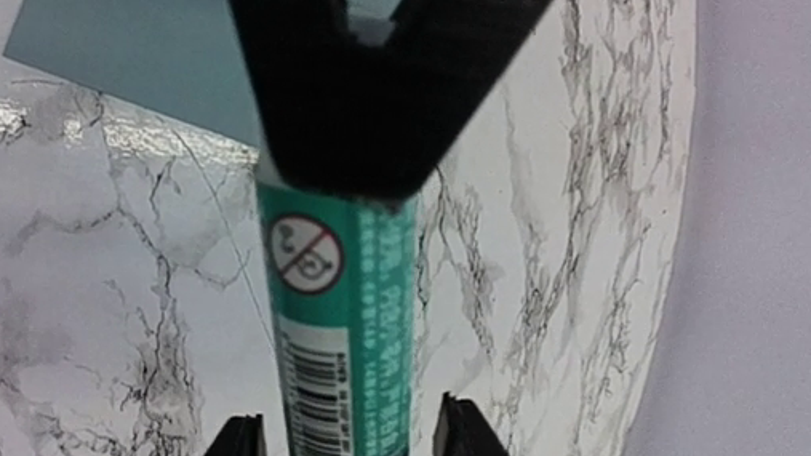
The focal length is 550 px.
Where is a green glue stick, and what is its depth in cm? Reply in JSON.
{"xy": [338, 252], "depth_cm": 5.9}
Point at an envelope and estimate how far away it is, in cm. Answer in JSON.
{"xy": [125, 18], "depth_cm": 22.6}
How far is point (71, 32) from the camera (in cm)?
21.4
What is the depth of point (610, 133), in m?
0.407
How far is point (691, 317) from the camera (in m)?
0.487
